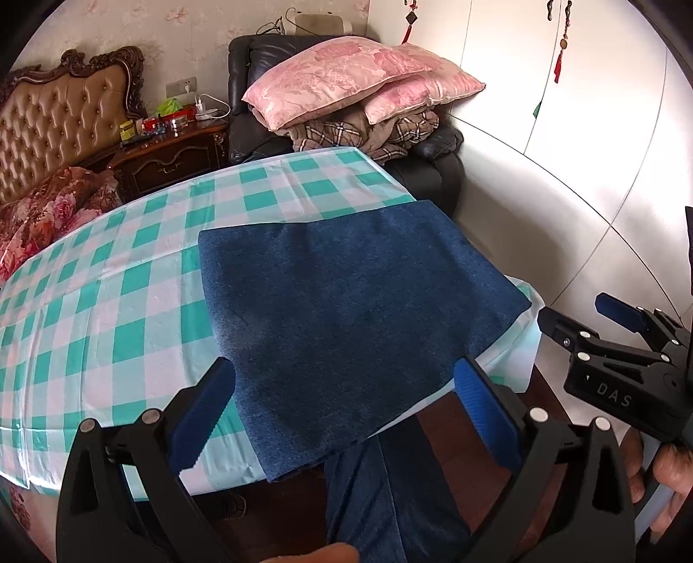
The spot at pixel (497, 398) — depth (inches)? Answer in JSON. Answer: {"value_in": 2.9}
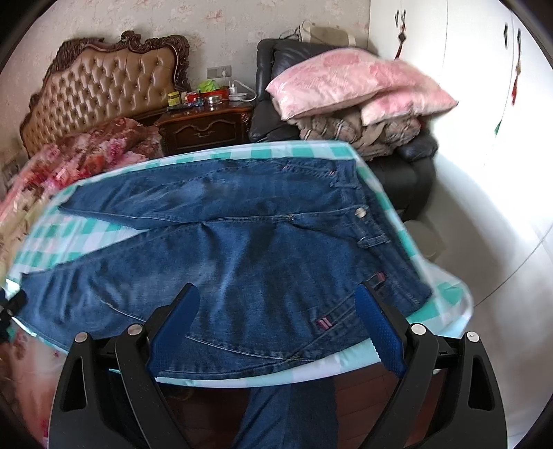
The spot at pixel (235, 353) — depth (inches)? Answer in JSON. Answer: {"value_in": 8.5}
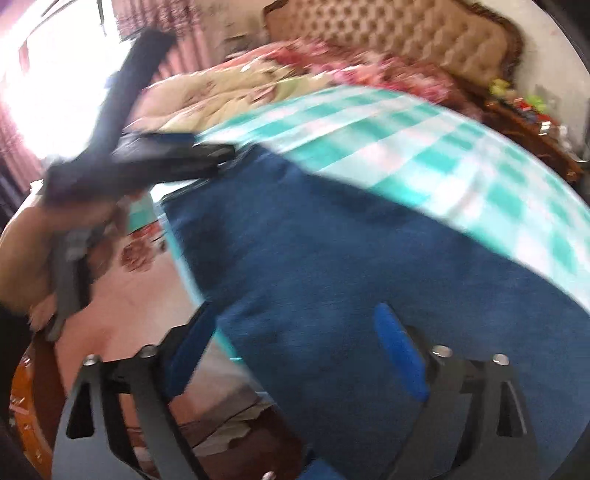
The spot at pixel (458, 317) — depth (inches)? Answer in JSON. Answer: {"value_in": 4.8}
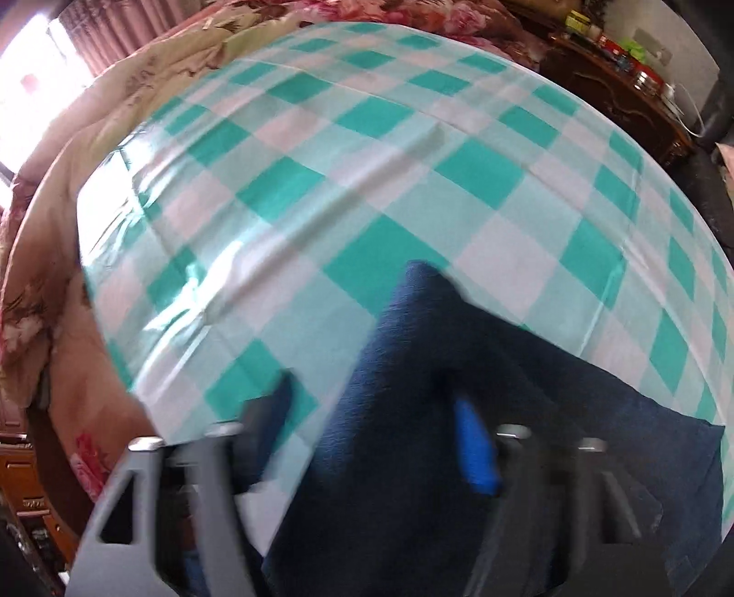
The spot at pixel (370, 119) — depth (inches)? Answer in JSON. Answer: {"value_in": 8.6}
